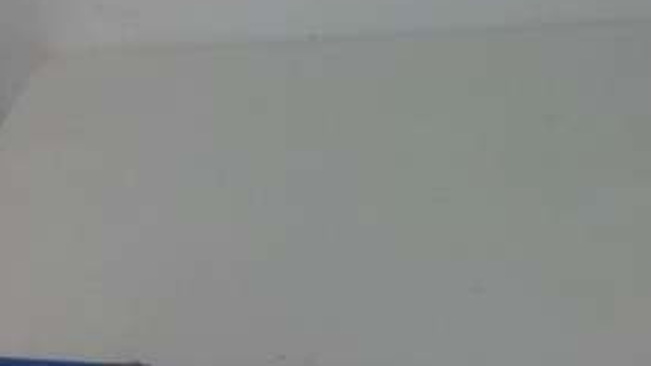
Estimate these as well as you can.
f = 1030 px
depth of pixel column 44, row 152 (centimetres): 55
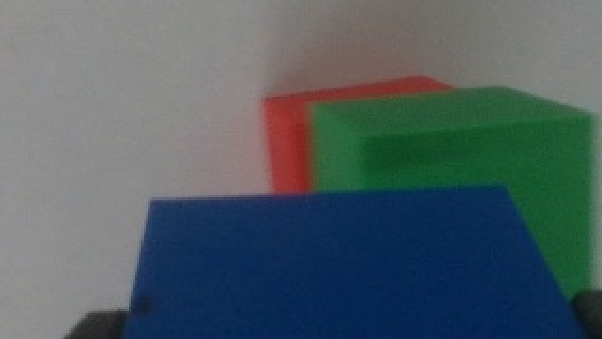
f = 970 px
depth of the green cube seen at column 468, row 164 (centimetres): 19
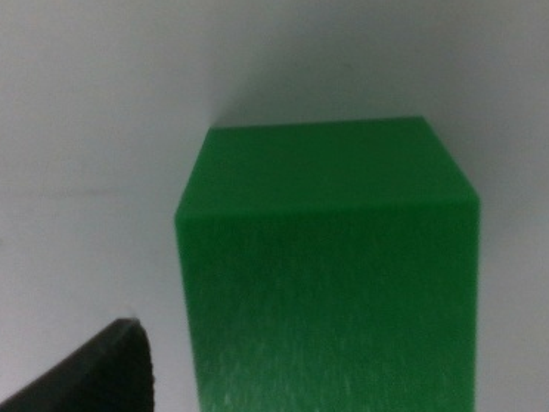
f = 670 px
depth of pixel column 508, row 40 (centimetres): 14
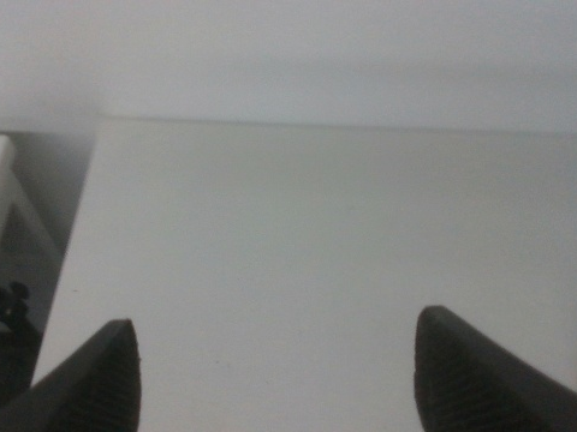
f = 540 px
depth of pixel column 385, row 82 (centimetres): 60
